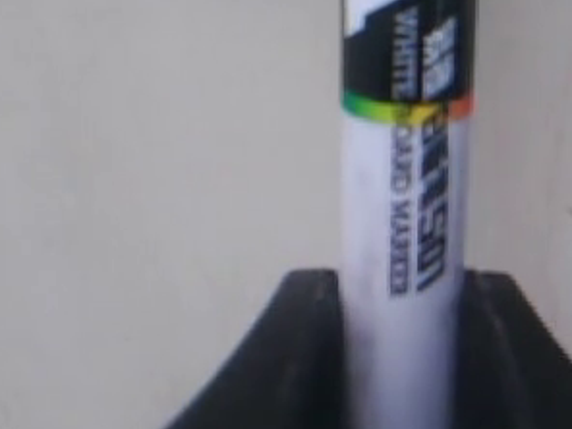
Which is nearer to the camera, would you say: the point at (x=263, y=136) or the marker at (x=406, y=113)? the marker at (x=406, y=113)
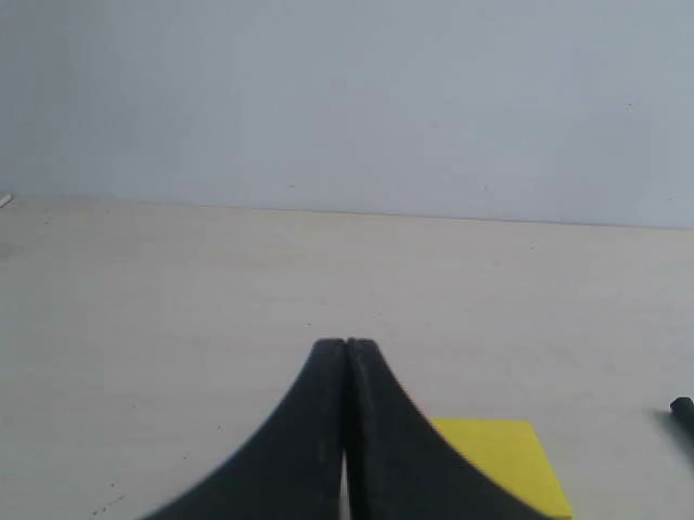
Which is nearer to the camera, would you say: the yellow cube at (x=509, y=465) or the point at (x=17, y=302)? the yellow cube at (x=509, y=465)
